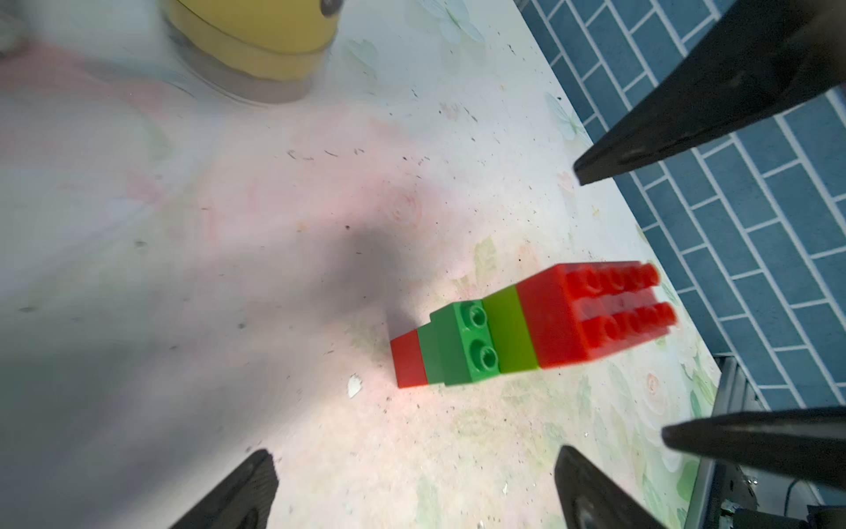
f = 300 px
is the gripper right of the green brick @ (506, 322)
no
Camera distance of the green brick @ (506, 322) in inches?
4.4
how far is the green brick @ (506, 322) off the gripper line vertically in the hand cam
I need it in inches. Use signs: + is down.
-1.0
